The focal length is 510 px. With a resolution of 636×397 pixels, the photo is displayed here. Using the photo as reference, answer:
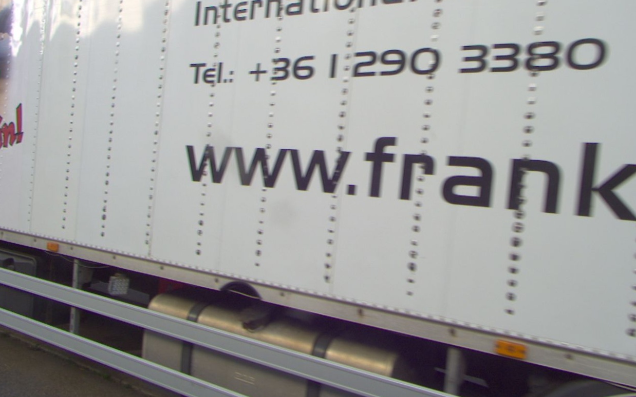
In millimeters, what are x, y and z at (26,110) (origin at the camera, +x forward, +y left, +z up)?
(3578, 1974, 577)

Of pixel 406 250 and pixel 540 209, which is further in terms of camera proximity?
pixel 406 250

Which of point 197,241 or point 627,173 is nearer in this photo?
point 627,173

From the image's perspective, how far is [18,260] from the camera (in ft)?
12.0

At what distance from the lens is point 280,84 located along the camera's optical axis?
2.46 meters

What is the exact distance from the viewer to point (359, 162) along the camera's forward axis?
2222 millimetres

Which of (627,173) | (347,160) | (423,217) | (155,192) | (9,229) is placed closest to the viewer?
(627,173)

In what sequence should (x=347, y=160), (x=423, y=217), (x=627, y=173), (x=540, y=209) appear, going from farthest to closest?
(x=347, y=160) → (x=423, y=217) → (x=540, y=209) → (x=627, y=173)

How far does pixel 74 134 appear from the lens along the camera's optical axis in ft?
10.7

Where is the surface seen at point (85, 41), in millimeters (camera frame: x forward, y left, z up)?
(3248, 1432, 932)

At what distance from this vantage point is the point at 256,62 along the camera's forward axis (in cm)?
254

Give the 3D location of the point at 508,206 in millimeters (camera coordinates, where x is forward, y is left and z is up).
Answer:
(1910, -732, -29)

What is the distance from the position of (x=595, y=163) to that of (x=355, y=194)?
3.12 feet

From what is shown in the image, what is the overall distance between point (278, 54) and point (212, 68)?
43cm

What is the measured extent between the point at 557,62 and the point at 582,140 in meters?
0.29

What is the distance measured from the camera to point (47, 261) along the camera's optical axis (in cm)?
362

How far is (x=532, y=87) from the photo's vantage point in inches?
73.0

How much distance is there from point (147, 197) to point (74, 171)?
693mm

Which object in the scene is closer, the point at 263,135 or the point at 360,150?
the point at 360,150

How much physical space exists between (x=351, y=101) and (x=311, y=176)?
364 mm

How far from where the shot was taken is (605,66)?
68.1 inches

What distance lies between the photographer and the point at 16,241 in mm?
3616

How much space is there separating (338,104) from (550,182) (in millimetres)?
955
